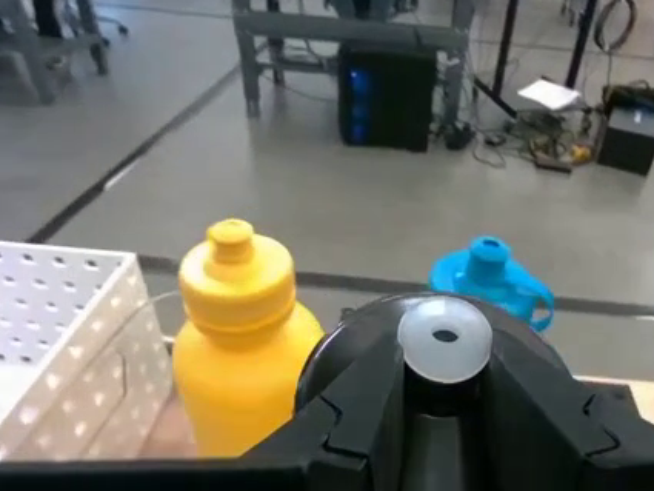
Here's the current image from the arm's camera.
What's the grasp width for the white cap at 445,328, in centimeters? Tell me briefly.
Measured across, the white cap at 445,328 comes to 1.8 centimeters.
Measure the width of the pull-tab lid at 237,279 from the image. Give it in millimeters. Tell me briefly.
Measured across, the pull-tab lid at 237,279 comes to 46 millimeters.
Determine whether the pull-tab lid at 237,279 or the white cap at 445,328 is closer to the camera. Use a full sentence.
For the pull-tab lid at 237,279 versus the white cap at 445,328, closer to the camera is the white cap.
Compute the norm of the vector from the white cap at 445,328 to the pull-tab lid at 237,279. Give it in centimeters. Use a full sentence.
The segment joining the white cap at 445,328 and the pull-tab lid at 237,279 has a length of 13.2 centimeters.
